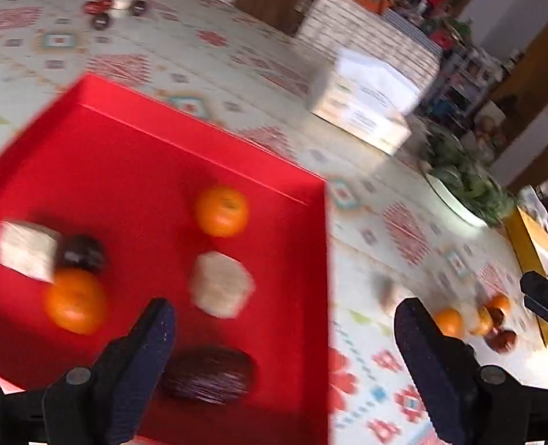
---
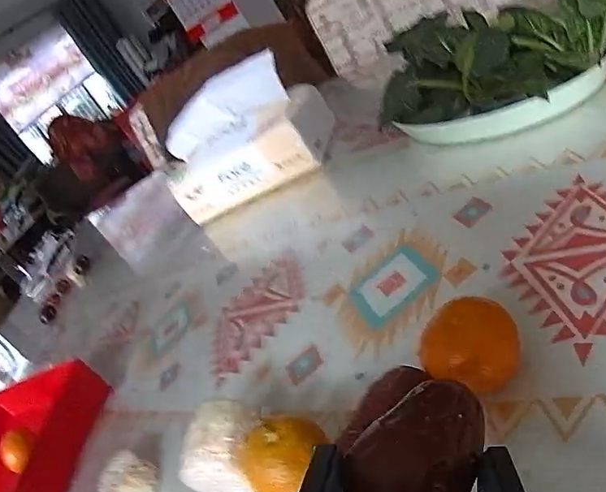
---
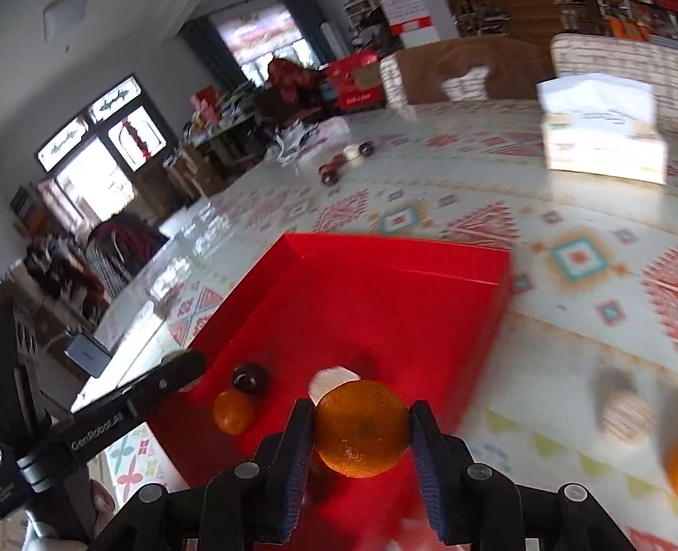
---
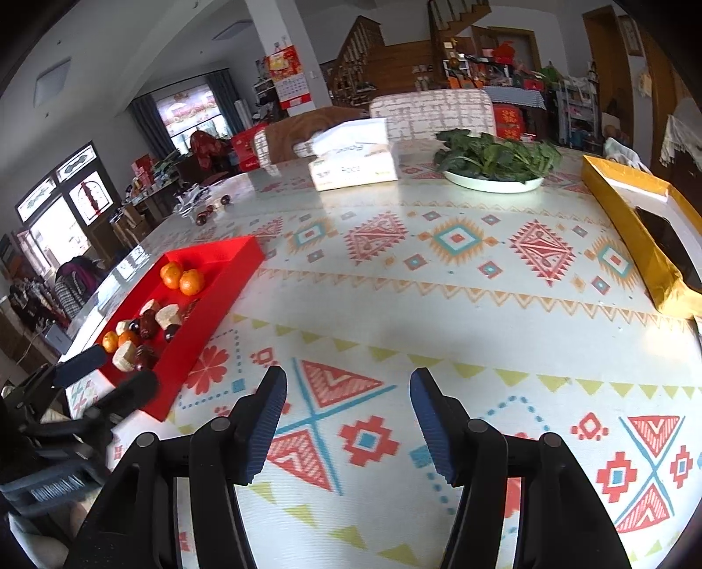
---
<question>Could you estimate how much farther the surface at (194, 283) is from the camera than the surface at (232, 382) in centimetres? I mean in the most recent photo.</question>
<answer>My estimate is 9.7 centimetres.</answer>
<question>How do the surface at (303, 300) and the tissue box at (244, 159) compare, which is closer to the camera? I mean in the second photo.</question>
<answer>The surface at (303, 300) sits closer.</answer>
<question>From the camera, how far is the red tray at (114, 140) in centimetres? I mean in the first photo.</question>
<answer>26.3 centimetres or so.</answer>
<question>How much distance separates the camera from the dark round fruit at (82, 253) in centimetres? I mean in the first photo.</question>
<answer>Its depth is about 17.4 centimetres.</answer>
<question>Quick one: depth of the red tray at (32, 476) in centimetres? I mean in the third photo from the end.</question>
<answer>Depth: 26.5 centimetres.</answer>
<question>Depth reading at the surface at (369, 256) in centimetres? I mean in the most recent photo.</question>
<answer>Close to 27.1 centimetres.</answer>
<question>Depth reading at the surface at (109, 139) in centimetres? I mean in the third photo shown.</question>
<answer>Its depth is about 383.1 centimetres.</answer>
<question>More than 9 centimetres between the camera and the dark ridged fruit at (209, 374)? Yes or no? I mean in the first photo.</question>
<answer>Yes.</answer>
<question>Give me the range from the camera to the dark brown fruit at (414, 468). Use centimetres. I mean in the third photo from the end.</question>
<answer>About 10.1 centimetres.</answer>
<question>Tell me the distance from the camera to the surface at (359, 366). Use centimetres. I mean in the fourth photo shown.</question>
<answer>It's about 18.5 centimetres away.</answer>
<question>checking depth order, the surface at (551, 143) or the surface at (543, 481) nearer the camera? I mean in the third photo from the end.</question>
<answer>Pretty sure it's the surface at (543, 481).</answer>
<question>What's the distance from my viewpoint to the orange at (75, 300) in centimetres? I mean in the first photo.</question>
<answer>Maybe 15.2 centimetres.</answer>
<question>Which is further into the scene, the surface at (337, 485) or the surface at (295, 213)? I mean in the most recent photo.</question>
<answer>The surface at (295, 213) is deeper.</answer>
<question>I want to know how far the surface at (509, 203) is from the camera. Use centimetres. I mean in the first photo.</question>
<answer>Maybe 51.5 centimetres.</answer>
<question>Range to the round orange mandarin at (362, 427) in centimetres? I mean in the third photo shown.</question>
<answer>Roughly 9.9 centimetres.</answer>
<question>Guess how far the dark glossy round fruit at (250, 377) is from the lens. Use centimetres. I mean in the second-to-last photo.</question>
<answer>It's 23.0 centimetres away.</answer>
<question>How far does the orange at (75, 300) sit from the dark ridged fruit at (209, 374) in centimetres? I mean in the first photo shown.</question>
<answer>They're about 7.6 centimetres apart.</answer>
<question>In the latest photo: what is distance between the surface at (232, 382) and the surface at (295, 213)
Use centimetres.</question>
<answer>Close to 29.1 centimetres.</answer>
